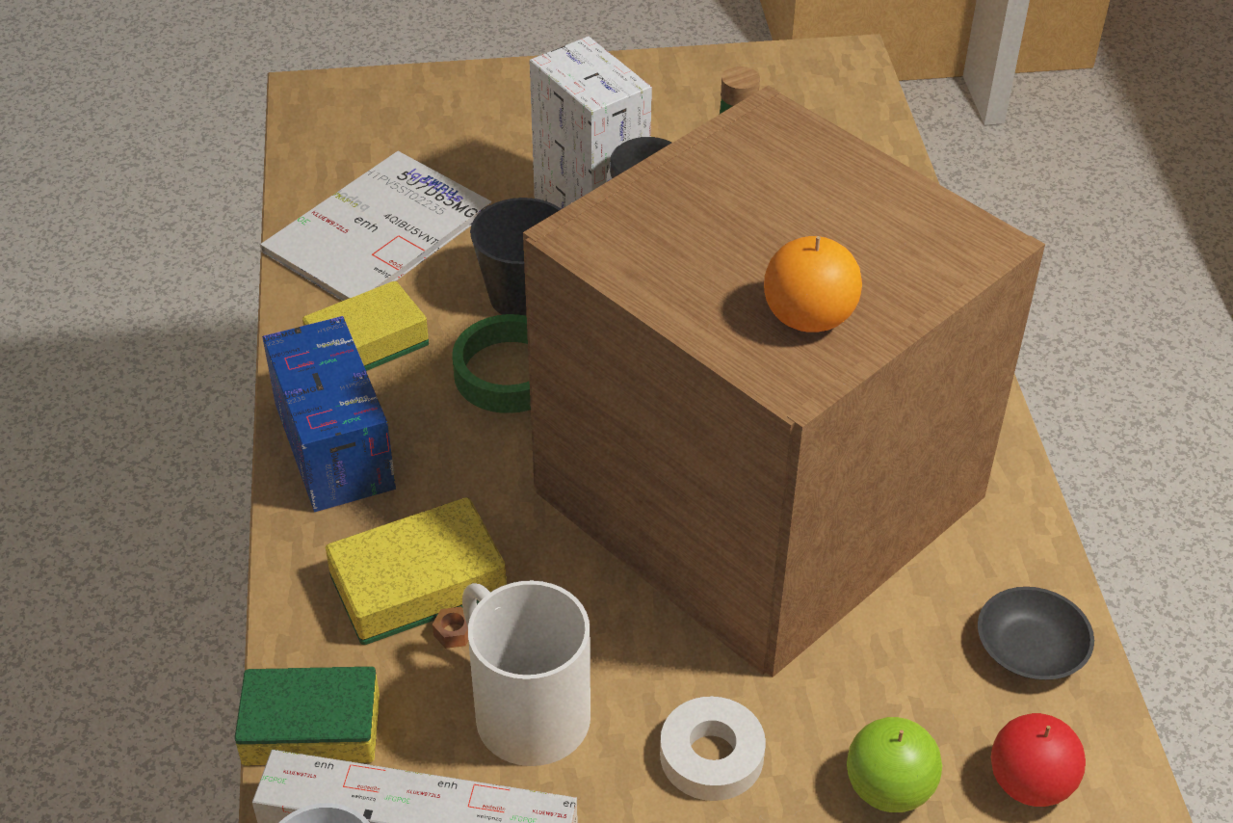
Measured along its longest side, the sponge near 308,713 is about 0.1 meters.
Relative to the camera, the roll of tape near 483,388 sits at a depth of 1.4 meters.
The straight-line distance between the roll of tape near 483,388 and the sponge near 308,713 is 0.3 meters.
